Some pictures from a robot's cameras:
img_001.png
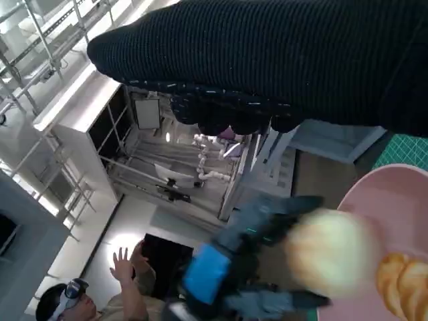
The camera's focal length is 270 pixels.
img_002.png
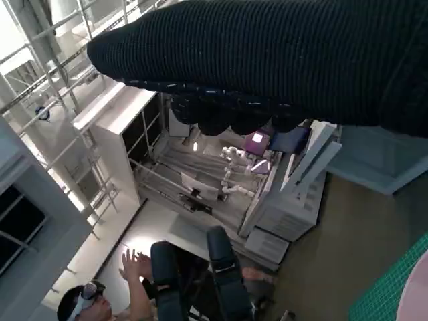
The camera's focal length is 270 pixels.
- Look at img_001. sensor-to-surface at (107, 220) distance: 4.2 meters
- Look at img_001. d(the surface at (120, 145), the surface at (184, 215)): 1.7 meters
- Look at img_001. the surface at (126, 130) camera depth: 4.8 meters
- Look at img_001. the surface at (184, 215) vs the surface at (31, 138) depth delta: 1.5 meters
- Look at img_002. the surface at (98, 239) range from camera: 4.1 meters
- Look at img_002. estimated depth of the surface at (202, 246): 4.1 meters
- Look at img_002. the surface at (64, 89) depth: 2.5 meters
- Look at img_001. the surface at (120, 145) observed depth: 4.6 meters
